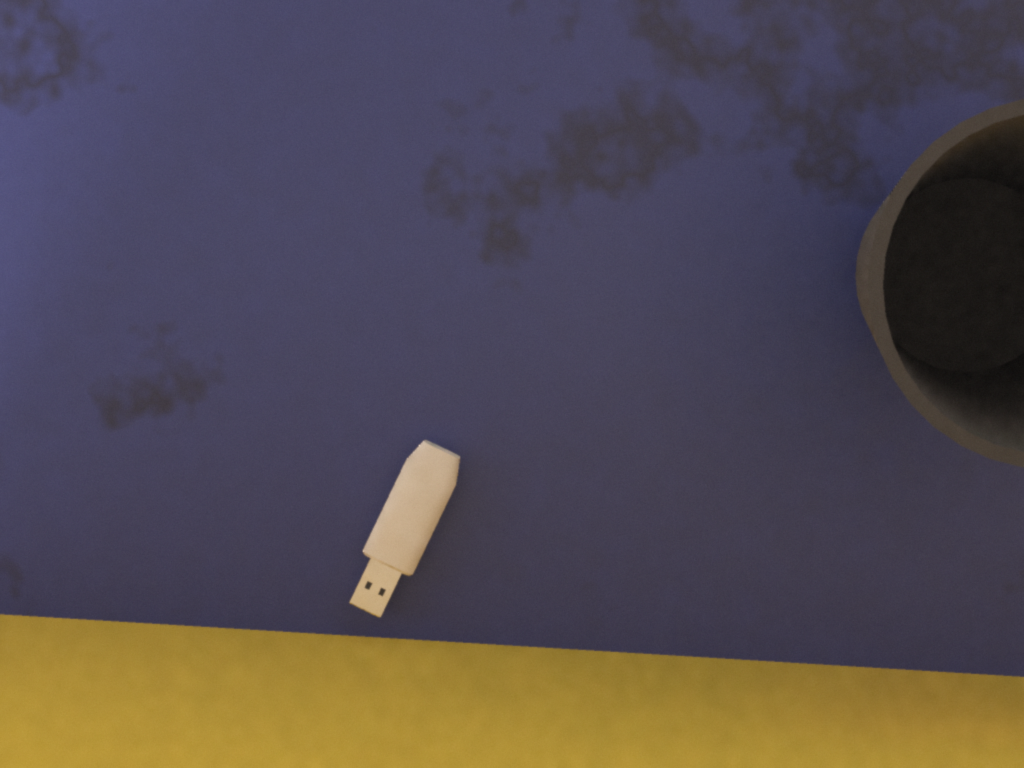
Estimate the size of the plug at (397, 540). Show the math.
Real span ~ 4.2 cm
Edges: (365, 609), (442, 448)
Apparent span = sqrt((442 - 365)**2 + (609 - 448)**2) = 178 px
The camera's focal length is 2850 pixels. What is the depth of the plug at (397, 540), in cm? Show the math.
Distance = focal length * real span / apparent span = 2850 * 4.2 / 178 = 67.2 cm
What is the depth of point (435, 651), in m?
0.662
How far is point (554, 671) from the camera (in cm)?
64.3
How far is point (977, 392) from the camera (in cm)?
63.9
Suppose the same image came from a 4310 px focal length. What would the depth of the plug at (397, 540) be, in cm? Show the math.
Distance = focal length * real span / apparent span = 4310 * 4.2 / 178 = 101.7 cm
